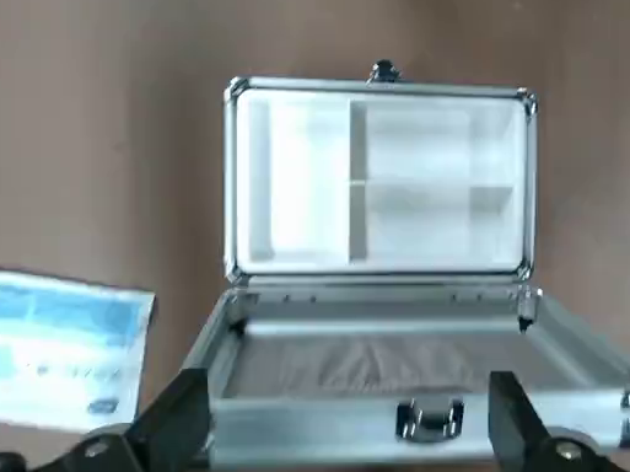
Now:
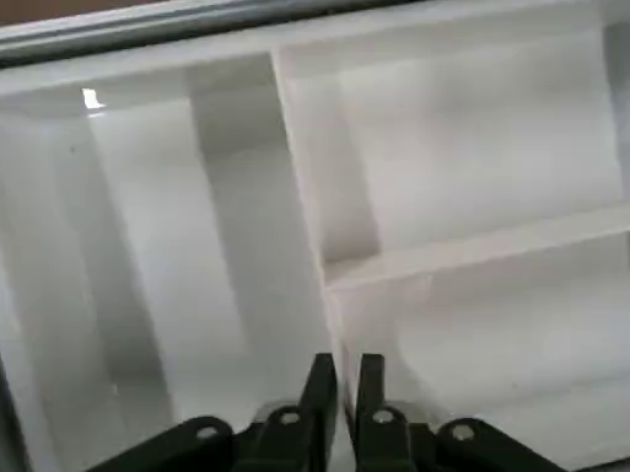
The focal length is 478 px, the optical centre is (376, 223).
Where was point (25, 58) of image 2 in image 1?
[272, 87]
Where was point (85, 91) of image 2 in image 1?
[282, 100]
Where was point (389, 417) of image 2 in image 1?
on the gripper
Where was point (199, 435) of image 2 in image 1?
on the gripper
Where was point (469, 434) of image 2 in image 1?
on the gripper
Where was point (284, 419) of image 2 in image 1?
on the gripper
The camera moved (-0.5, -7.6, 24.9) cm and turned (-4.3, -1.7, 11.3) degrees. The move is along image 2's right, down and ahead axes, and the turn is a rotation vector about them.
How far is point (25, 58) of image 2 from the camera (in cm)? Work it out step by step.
Same point in image 1: (272, 87)
Lens distortion: small
Without the rotation = (272, 87) rotated by (4.3, 1.7, -11.3) degrees = (256, 71)
Disparity in x = 256 − 25 = 231 px
Pixels from centre = 256 − 376 = -120 px
Depth = (focal length × move right − pixels from centre × move ahead) / disparity = (478 × (-0.5) − (-120) × 24.9) / 231 = (-239 − (-2988)) / 231 = 2749 / 231 = 11.9 cm
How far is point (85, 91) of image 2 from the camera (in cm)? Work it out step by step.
Same point in image 1: (282, 100)
Lens distortion: small
Without the rotation = (282, 100) rotated by (4.3, 1.7, -11.3) degrees = (269, 82)
Disparity in x = 269 − 85 = 184 px
Pixels from centre = 269 − 376 = -107 px
Depth = (focal length × move right − pixels from centre × move ahead) / disparity = (478 × (-0.5) − (-107) × 24.9) / 184 = (-239 − (-2664.3)) / 184 = 2425.3 / 184 = 13.2 cm
